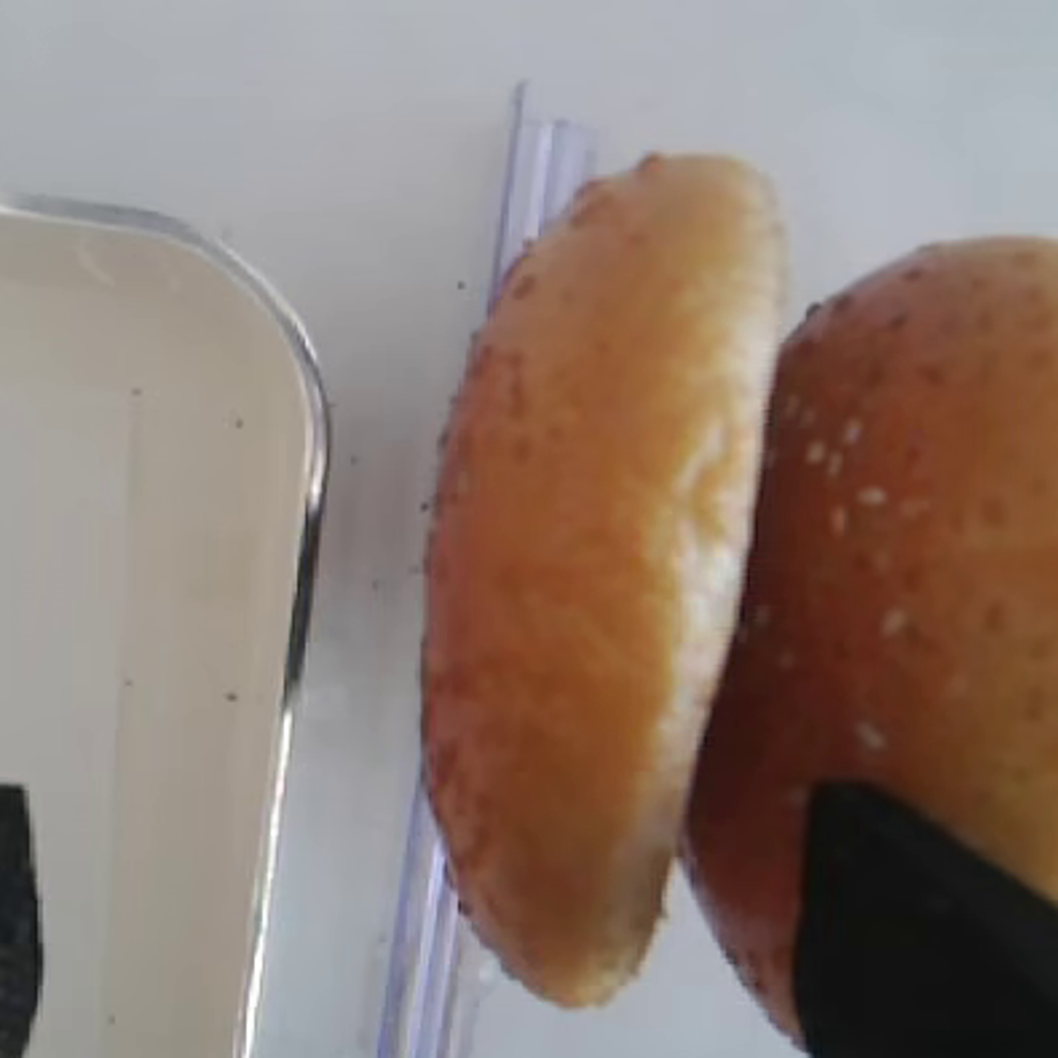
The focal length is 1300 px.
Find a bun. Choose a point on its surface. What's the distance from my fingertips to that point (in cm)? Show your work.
Where the fingertips would meet: at (417, 869), depth ~ 12.2 cm
Bun: at (603, 443), depth ~ 10.8 cm
Forward = object depth - fingertip depth = 10.8 - 12.2 = -1.4 cm
Right of the fingertips ~ 1.5 cm
Down from the fingertips ~ -3.8 cm
Distance = sqrt(forward**2 + right**2 + down**2) = sqrt((-1.4)**2 + 1.5**2 + (-3.8)**2) = 4.3 cm
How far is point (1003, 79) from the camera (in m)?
0.189
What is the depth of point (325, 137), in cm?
19.2
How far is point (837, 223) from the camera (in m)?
0.194
